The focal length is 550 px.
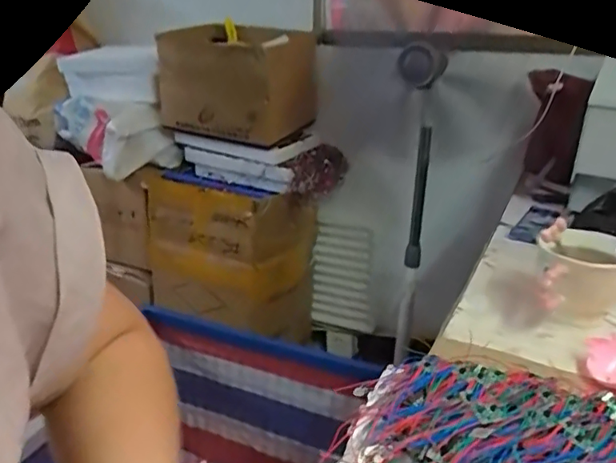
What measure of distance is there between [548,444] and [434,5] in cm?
133.6

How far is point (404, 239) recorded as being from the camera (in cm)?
151.2

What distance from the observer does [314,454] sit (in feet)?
3.78

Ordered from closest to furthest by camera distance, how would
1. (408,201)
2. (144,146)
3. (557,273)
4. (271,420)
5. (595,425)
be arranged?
(595,425) → (557,273) → (271,420) → (408,201) → (144,146)

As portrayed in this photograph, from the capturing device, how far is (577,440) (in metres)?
0.37

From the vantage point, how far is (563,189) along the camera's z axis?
1124mm

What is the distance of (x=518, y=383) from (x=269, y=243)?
113.8cm

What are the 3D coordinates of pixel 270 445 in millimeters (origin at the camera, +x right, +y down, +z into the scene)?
(-82, 470, 1198)

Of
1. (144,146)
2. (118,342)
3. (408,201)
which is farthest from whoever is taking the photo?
(144,146)

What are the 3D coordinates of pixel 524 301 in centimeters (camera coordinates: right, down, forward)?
(25.8, 8.3, 65.1)

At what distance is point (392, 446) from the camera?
0.37 meters

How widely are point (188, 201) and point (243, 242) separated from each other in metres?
0.24

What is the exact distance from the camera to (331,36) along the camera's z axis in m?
1.63

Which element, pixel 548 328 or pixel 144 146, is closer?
pixel 548 328

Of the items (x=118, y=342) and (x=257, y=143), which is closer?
(x=118, y=342)

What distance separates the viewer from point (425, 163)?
4.655 feet

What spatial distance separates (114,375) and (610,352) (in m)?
0.47

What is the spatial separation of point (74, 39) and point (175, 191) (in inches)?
34.02

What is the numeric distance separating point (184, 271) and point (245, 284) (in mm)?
182

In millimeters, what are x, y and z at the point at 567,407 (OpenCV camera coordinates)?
(187, 126, 393)

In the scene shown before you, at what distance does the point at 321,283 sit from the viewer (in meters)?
1.87

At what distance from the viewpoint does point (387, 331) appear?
169.8 centimetres

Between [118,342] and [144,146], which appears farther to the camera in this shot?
[144,146]
